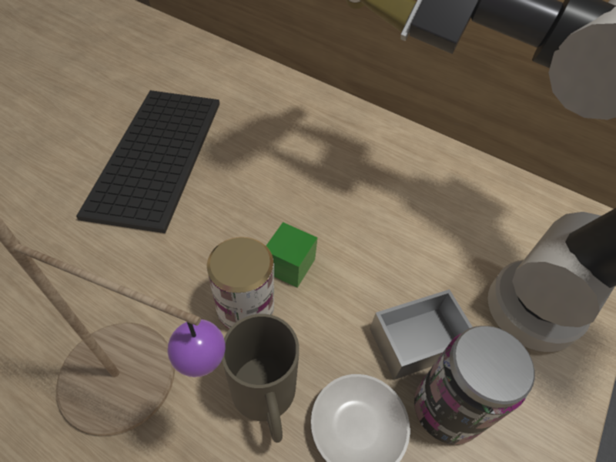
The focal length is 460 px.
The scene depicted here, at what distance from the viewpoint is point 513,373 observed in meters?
0.41

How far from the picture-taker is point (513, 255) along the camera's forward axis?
2.199ft

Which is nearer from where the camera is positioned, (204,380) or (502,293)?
(204,380)

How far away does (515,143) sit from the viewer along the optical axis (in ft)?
3.35

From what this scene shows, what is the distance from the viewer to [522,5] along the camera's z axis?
0.45 metres

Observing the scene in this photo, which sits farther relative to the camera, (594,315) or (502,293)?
(502,293)

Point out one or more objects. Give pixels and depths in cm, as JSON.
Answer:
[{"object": "mug", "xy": [262, 363], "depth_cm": 54.9}, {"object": "can", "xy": [241, 279], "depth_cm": 49.6}, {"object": "tray", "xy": [417, 332], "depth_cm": 58.5}, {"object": "cube", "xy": [292, 253], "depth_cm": 58.8}]

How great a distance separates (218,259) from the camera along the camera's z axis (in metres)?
0.51

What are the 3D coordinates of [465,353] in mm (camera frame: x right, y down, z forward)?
(144, 112, 420)

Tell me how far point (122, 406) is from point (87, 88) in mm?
609

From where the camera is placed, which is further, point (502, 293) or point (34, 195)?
point (34, 195)

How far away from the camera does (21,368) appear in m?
0.54

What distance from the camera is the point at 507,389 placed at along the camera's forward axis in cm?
40.2

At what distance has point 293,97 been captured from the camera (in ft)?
2.84

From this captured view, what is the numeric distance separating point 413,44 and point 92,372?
0.88 m

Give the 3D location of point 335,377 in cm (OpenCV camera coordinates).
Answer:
(3.3, 17.5, 54.7)

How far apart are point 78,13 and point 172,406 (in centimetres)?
90.4

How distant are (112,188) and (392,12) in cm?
46.4
